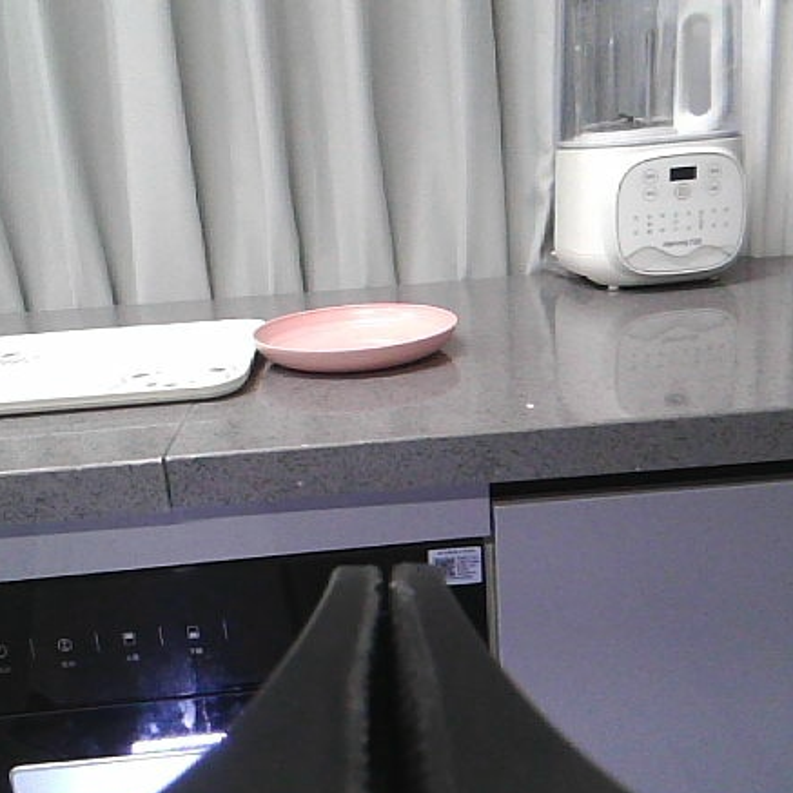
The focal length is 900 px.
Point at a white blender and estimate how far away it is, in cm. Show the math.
Position in the image: (648, 162)
Edges: (559, 143), (741, 143)
Apparent size = 741 - 559 = 182 px
Physical size ≈ 20.6 cm
Distance = focal length * physical size / apparent size = 900 * 20.6 / 182 = 101.9 cm
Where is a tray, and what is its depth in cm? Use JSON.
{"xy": [35, 363], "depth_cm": 89.2}
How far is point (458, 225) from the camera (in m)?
1.222
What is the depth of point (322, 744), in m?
0.075
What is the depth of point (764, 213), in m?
1.216
